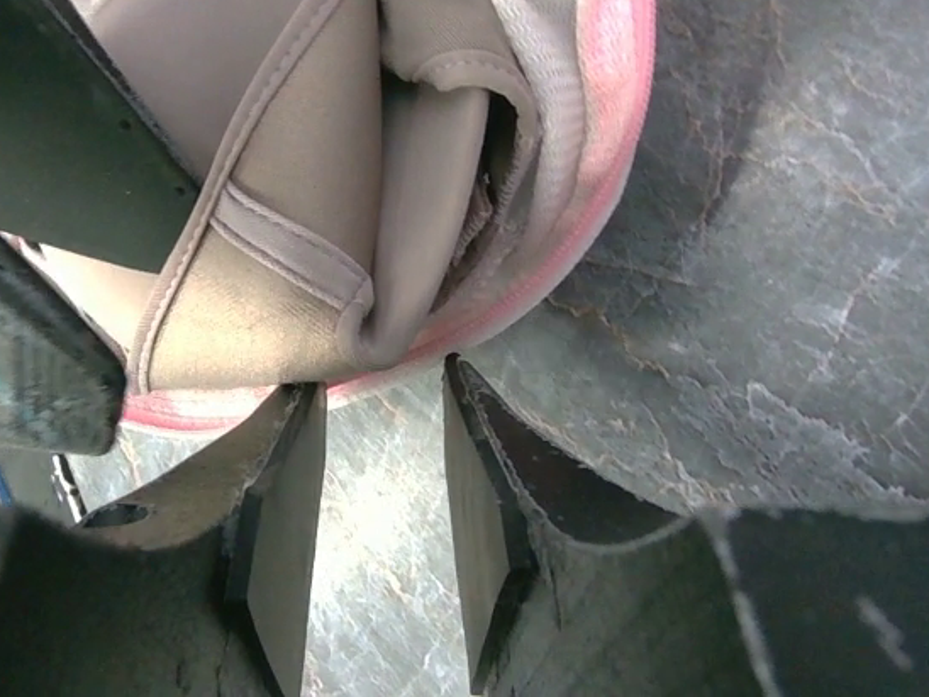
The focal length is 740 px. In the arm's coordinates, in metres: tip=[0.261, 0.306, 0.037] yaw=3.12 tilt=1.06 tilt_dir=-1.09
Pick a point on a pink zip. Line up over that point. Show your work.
Pink zip: at (631, 72)
Spot straight below the gripper: (383, 374)
Error right in the image ≈ 0.053 m
Error up in the image ≈ 0.051 m
Image right, in the arm's axes = (cos(yaw), sin(yaw)) = (cos(3.12), sin(3.12)) = (-1.000, 0.022)
Image up, in the arm's axes = (-sin(yaw), cos(yaw)) = (-0.022, -1.000)
Move = error right × image right + error up × image up = 0.053 × (-1.000, 0.022) + 0.051 × (-0.022, -1.000) = (-0.054, -0.050) m
Goal = tip + move = (0.261, 0.306) + (-0.054, -0.050) = (0.207, 0.256) m
Distance to move = √((-0.054)² + (-0.050)²) = 0.074 m
Lined up already (within 0.02 m)? 0.074 ≥ 0.02, so no
